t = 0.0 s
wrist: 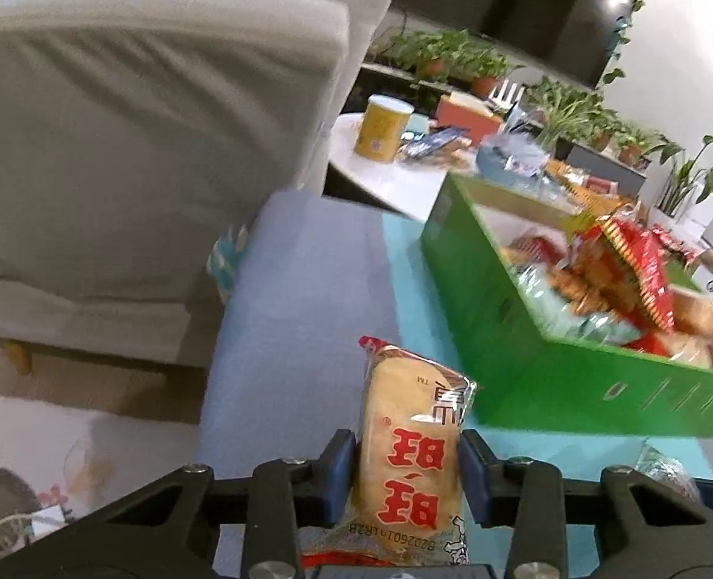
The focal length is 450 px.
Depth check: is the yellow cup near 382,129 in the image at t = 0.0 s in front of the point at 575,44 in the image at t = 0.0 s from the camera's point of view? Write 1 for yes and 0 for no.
1
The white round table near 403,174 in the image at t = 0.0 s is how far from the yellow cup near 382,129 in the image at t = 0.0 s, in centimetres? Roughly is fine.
10 cm
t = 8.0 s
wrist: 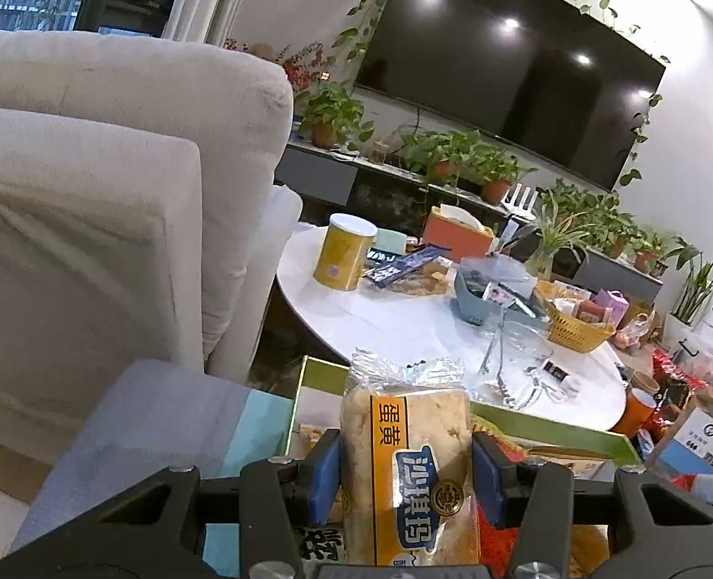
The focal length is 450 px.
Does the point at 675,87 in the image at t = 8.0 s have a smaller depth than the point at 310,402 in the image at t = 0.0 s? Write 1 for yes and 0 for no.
0
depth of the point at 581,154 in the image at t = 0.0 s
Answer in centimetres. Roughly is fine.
238 cm
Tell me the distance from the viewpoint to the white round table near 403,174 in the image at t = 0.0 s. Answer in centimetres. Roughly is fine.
83 cm
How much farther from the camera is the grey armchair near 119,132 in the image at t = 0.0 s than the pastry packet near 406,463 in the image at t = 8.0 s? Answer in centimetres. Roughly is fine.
22 cm
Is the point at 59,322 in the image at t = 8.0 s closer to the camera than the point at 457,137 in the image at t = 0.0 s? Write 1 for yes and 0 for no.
1
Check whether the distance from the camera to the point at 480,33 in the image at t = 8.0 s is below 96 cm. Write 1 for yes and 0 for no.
0
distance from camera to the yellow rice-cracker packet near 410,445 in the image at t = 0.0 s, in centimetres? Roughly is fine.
13 cm
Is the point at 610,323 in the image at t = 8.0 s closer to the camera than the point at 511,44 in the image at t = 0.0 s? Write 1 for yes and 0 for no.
1
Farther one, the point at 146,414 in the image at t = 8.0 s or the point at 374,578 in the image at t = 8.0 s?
The point at 146,414 in the image at t = 8.0 s
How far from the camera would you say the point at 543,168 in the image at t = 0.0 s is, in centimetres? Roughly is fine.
96 cm
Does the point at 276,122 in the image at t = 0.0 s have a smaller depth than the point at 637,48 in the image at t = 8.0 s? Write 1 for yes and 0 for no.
1
